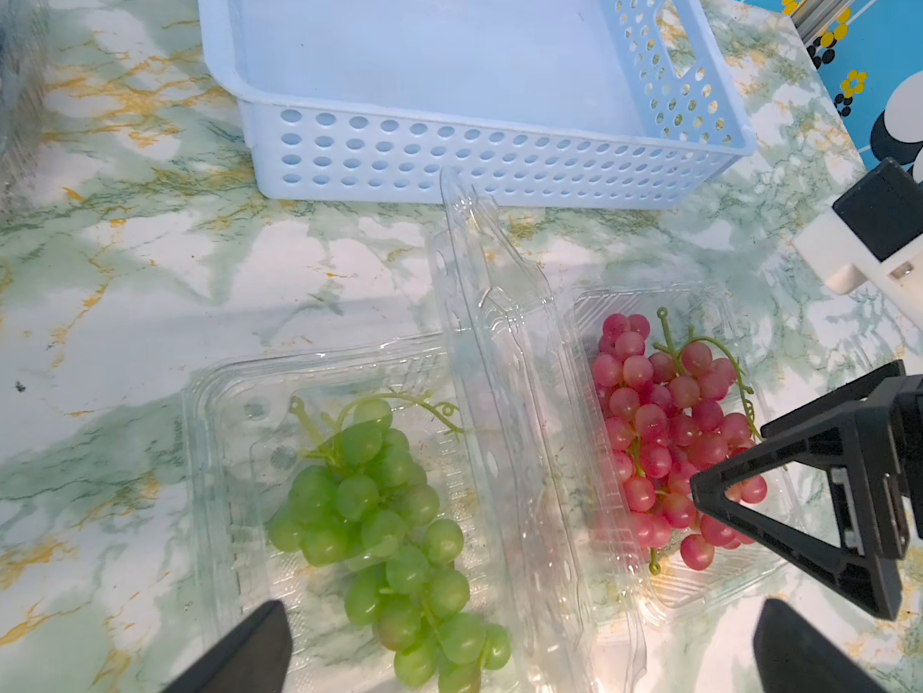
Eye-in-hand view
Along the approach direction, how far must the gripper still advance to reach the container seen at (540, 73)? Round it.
That'd be 0.39 m.
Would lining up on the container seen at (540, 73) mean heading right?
yes
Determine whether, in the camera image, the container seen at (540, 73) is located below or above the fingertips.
The container seen at (540, 73) appears above the fingertips in the camera image.
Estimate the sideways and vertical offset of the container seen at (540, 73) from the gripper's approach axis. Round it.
You'd move 0.02 m right and 0.11 m up.
